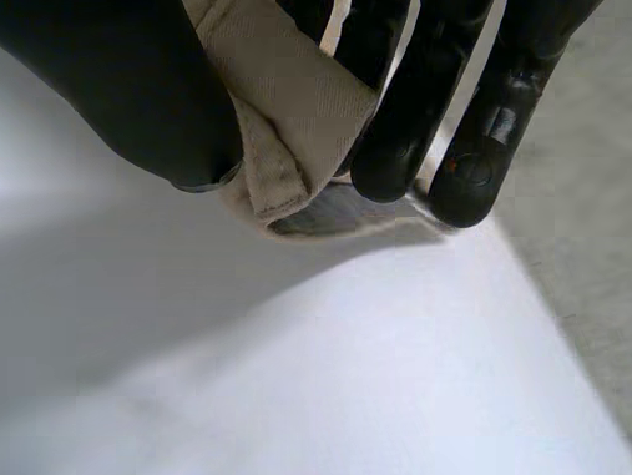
### distance camera the surface at (516,383)
Write numbers in words.
seventeen inches

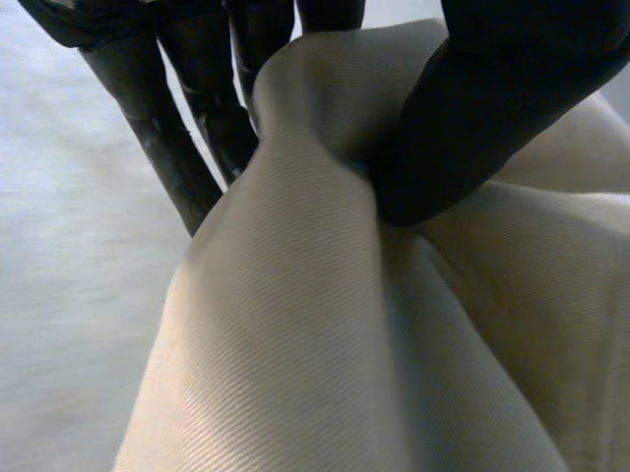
### distance camera the surface at (117,451)
Write numbers in words.
nineteen inches

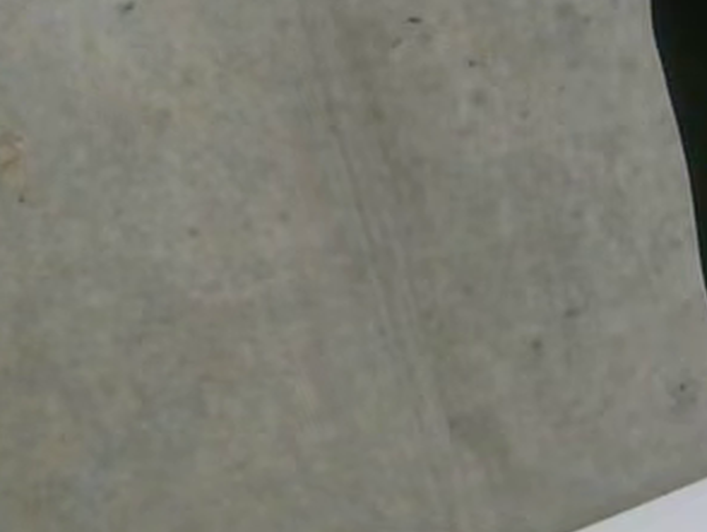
### distance camera the wall seen at (152,290)
Write numbers in words.
twenty-seven inches

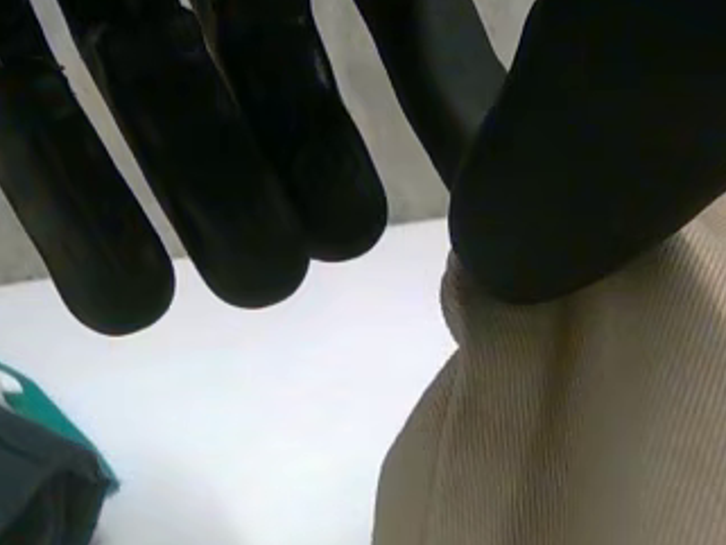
### distance camera the surface at (342,358)
Write numbers in words.
eighteen inches

